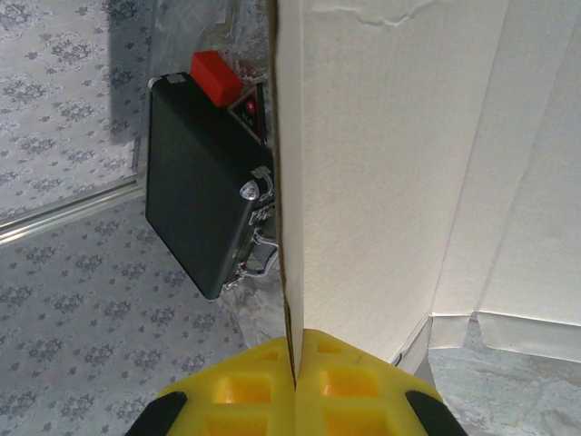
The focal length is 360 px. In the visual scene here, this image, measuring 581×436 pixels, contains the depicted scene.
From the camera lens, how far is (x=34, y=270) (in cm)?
68.0

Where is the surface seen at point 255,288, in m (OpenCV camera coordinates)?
(-0.061, 0.117, 0.593)

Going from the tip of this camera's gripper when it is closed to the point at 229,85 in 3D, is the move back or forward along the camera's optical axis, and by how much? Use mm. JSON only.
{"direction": "forward", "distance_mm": 303}

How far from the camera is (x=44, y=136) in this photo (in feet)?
1.870

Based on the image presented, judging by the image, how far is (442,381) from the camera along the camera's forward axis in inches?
14.73

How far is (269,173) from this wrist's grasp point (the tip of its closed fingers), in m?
0.309

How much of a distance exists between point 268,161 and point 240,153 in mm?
33

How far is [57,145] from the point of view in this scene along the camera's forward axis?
605 mm

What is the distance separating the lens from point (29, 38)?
0.434 meters

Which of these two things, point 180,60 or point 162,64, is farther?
point 162,64

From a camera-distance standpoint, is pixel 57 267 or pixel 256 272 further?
pixel 57 267

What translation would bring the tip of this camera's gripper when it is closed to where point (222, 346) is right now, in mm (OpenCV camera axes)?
(-146, 234, 650)

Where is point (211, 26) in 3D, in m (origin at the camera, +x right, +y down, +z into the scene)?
(-0.093, -0.222, 0.407)

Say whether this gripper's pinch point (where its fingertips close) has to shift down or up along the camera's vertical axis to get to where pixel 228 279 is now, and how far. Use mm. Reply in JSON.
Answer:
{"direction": "down", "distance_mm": 58}

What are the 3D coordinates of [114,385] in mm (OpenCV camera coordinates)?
(-323, 305, 641)

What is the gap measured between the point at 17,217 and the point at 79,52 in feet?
1.270

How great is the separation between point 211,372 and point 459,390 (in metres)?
0.376

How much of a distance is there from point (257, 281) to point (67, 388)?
390mm

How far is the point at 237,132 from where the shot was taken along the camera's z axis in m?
0.416

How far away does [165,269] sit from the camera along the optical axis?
2.556 feet

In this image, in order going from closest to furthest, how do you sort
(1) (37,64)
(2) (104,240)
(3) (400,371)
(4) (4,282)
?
(3) (400,371) < (1) (37,64) < (4) (4,282) < (2) (104,240)

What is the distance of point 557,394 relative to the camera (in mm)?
288

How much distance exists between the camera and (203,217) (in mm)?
470

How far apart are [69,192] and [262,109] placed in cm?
54.5

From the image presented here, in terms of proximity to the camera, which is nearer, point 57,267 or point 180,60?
point 180,60

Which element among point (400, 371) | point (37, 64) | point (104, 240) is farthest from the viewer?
point (104, 240)

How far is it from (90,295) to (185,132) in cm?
47.1
